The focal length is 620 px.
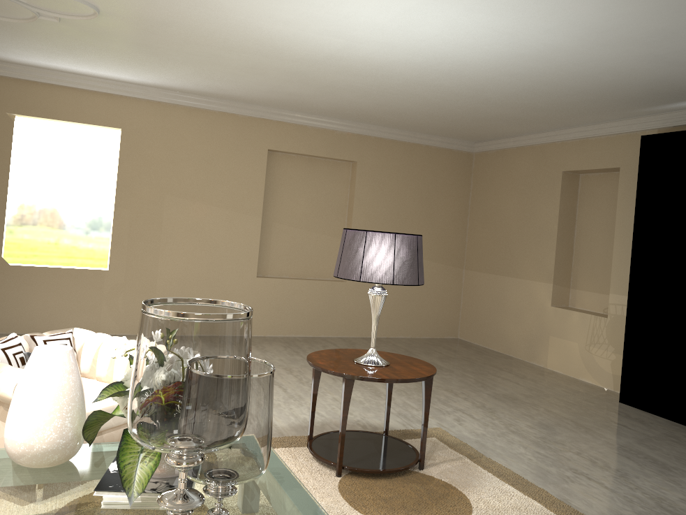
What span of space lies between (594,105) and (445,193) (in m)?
2.50

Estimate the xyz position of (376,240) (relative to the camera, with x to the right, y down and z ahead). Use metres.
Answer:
(0.16, -0.08, 3.01)

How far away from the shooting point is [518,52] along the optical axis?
12.3 ft

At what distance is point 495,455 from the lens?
3.51 m

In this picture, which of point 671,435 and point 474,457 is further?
point 671,435

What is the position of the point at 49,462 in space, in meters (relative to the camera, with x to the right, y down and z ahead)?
(-0.95, 0.66, 2.05)

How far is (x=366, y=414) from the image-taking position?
13.4 feet

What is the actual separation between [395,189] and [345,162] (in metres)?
0.64

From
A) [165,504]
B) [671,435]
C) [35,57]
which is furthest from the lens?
[35,57]

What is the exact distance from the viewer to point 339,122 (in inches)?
261

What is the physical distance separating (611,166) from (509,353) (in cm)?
225

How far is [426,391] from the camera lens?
314cm

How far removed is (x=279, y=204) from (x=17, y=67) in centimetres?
275

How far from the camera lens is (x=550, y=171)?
20.4ft

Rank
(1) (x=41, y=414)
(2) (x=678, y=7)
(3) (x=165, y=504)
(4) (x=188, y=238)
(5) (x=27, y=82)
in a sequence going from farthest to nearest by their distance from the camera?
(4) (x=188, y=238), (5) (x=27, y=82), (2) (x=678, y=7), (1) (x=41, y=414), (3) (x=165, y=504)

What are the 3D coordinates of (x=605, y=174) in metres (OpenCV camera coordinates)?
(2.50, -0.79, 5.86)

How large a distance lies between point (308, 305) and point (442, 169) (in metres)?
2.26

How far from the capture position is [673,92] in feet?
14.3

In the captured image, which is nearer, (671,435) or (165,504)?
(165,504)

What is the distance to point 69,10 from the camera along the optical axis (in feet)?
12.2

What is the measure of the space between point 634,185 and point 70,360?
477cm

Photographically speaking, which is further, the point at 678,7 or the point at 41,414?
the point at 678,7

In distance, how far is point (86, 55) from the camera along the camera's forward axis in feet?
15.8
